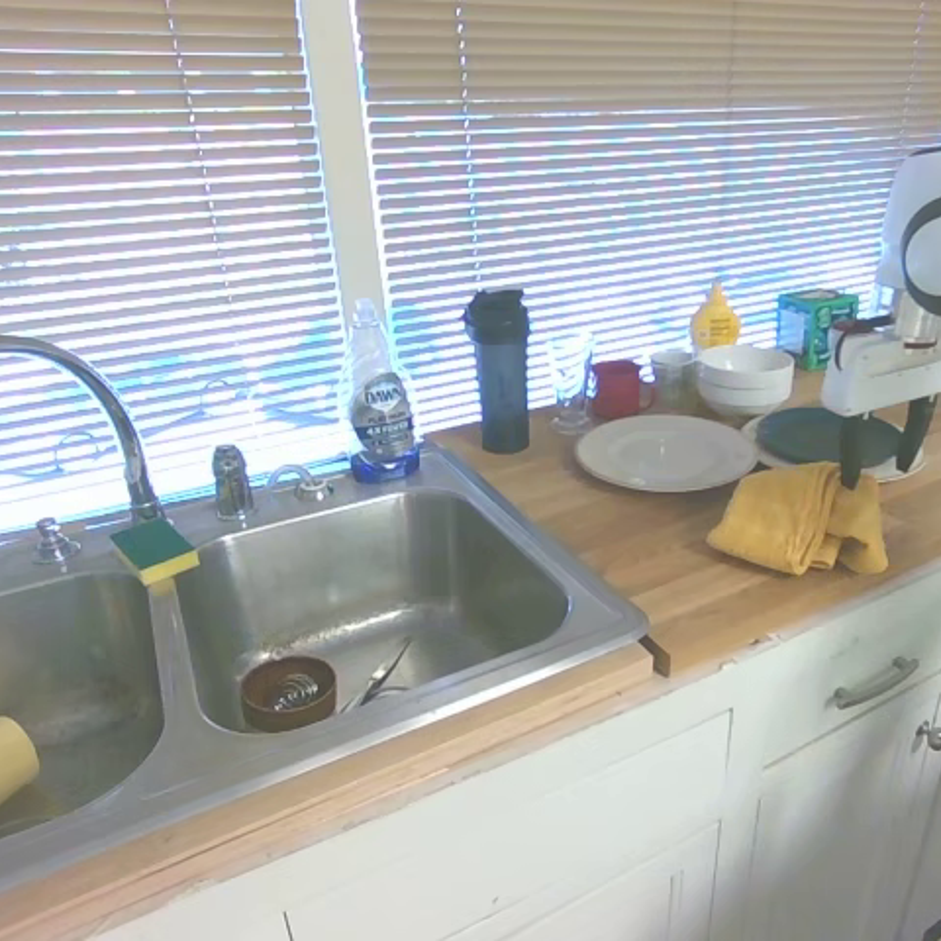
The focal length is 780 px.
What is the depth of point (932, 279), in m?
0.650
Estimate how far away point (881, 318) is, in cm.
78.8
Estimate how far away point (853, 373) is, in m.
0.776
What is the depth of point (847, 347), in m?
0.778
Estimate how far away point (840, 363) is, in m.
0.783
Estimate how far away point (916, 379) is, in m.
0.828
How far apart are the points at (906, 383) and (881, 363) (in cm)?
5.1
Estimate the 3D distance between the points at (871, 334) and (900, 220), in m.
0.110
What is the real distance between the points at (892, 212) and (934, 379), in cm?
19.4
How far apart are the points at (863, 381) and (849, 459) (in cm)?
10.6
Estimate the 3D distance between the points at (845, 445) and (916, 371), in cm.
10.5
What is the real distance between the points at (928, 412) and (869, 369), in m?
0.137
